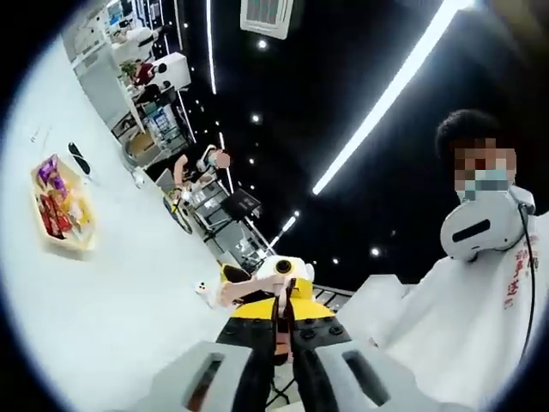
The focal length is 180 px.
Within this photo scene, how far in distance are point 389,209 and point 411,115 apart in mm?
1544

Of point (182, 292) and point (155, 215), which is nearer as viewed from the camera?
point (182, 292)

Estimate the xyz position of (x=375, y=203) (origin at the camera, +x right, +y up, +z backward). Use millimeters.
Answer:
(1578, 153, -2683)

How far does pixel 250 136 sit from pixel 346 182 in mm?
2608

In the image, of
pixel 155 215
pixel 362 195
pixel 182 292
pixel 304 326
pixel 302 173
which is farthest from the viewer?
pixel 302 173

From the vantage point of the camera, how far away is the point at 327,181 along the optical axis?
2764 mm

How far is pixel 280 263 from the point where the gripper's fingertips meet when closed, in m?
0.140

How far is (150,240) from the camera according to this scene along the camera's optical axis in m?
0.557

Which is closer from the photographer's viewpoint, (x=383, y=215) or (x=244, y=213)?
(x=244, y=213)

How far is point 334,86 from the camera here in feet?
6.209

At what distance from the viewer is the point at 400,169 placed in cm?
198.4

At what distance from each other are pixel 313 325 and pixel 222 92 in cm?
502.2

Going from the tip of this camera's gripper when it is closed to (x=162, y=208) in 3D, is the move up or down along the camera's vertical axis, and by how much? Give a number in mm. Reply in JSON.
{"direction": "up", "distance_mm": 84}

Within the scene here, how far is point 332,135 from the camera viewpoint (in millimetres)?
2502

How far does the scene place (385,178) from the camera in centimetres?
226.3

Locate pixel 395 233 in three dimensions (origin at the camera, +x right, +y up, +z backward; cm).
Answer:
(201.8, -35.8, -265.9)

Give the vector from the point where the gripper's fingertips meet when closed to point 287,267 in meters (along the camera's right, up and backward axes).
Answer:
(0.015, -0.029, -0.134)

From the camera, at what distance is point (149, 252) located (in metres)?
0.490

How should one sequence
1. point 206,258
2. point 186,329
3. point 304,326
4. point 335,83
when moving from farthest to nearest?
point 335,83 > point 206,258 > point 186,329 > point 304,326

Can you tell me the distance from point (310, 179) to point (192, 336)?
349.1 centimetres

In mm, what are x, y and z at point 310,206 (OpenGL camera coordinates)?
(713, 156, -4153)

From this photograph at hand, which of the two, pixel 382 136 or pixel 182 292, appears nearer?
pixel 182 292

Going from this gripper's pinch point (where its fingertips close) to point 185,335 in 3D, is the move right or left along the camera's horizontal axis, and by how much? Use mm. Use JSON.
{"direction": "left", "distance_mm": 240}

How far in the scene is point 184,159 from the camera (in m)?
1.429

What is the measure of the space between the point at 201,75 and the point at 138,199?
17.462 feet

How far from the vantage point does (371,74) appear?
1418mm

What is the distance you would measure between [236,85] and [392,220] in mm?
4140
